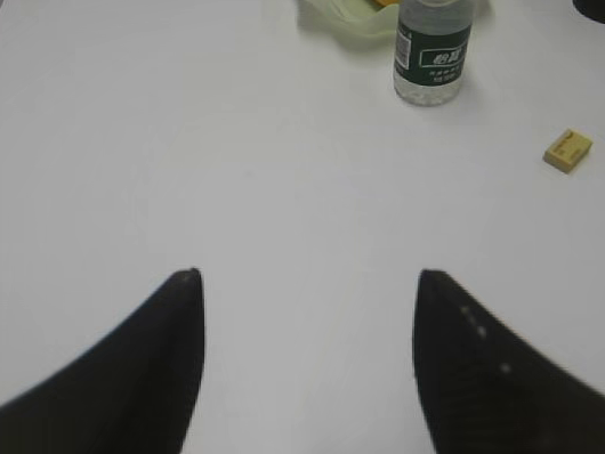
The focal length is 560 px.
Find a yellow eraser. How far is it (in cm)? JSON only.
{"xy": [564, 154], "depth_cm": 42.8}
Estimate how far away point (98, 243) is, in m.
0.421
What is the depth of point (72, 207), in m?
0.446
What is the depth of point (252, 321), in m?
0.370
